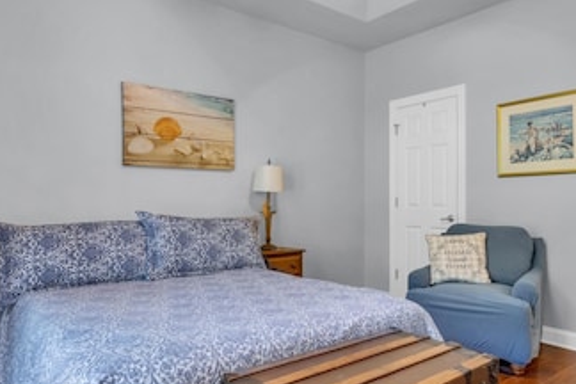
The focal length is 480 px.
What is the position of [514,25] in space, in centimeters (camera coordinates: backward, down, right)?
(-377, -135, 185)

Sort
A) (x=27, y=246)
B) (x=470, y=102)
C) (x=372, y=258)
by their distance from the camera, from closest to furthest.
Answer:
(x=27, y=246)
(x=470, y=102)
(x=372, y=258)

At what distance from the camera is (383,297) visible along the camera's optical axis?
230cm

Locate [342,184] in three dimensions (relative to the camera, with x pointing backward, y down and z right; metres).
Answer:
(-4.92, -0.08, 0.58)

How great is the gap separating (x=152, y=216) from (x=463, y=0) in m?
2.96

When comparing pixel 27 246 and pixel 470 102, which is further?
pixel 470 102

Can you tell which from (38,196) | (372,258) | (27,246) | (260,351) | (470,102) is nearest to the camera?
(260,351)

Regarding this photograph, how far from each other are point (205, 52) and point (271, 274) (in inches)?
78.1

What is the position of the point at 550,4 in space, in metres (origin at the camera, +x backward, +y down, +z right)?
(-3.53, -1.43, 2.02)

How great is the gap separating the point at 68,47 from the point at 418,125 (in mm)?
3023

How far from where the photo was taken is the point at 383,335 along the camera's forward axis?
201cm

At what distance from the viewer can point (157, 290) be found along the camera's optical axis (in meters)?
2.59

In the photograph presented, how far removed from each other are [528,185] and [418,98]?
1380 millimetres

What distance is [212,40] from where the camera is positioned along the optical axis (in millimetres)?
4026

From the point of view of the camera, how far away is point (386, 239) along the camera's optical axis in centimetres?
488

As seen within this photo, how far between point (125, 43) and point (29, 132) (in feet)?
3.04

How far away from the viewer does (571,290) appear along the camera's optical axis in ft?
11.1

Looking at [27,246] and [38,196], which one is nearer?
[27,246]

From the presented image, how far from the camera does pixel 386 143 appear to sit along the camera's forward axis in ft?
16.1

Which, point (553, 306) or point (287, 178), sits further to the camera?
point (287, 178)

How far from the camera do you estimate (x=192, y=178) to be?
3.92m

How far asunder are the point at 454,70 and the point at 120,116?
2.85 metres

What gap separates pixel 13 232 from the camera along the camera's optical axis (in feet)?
9.27
